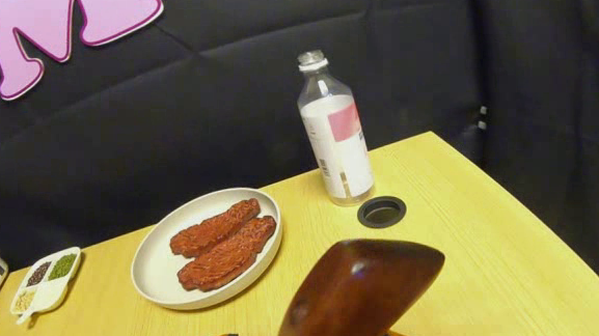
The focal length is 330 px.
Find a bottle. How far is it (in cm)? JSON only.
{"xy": [329, 117], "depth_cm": 32.5}
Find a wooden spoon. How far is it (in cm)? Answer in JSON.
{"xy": [371, 275], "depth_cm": 6.9}
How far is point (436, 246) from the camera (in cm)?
29.5
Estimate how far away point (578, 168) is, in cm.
47.4
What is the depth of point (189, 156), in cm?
56.0
